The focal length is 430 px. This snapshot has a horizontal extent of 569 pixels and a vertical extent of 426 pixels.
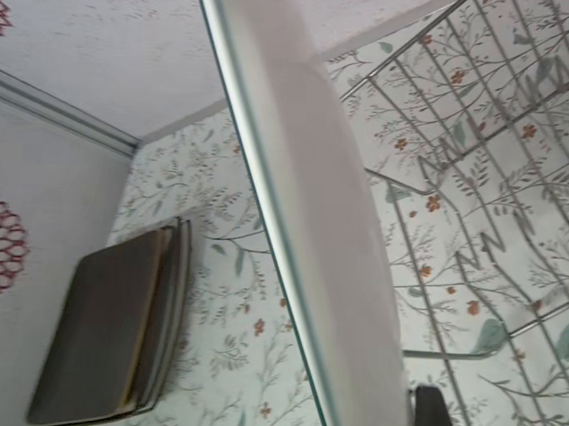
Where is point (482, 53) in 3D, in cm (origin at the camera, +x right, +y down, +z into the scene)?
(20.3, -15.6, 39.7)

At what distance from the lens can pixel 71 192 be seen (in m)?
0.895

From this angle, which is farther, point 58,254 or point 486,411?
point 58,254

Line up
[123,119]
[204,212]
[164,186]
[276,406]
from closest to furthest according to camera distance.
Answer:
[276,406], [204,212], [164,186], [123,119]

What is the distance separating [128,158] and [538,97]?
818mm

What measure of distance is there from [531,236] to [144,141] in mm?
773

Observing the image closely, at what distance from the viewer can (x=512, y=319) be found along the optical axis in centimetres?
30.5

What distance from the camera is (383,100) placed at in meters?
0.480

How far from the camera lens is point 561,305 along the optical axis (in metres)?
0.281

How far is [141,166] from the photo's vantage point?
2.815 feet

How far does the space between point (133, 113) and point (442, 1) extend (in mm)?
604

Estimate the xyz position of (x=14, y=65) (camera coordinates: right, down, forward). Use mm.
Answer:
(-403, -223, 795)

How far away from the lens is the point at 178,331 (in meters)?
0.586

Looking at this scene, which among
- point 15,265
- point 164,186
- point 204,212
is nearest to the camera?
point 204,212

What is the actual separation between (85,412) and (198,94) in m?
0.452

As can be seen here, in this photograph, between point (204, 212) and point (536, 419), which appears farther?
point (204, 212)

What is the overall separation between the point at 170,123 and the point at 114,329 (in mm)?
394

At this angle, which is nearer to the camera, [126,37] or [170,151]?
[126,37]

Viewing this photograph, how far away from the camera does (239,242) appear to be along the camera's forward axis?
0.584 meters

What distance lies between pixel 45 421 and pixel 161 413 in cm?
15.1

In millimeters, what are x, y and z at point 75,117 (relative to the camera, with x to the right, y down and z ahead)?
(-355, -167, 886)

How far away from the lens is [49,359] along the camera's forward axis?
68.9 cm

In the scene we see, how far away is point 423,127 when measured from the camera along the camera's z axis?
42.5 cm
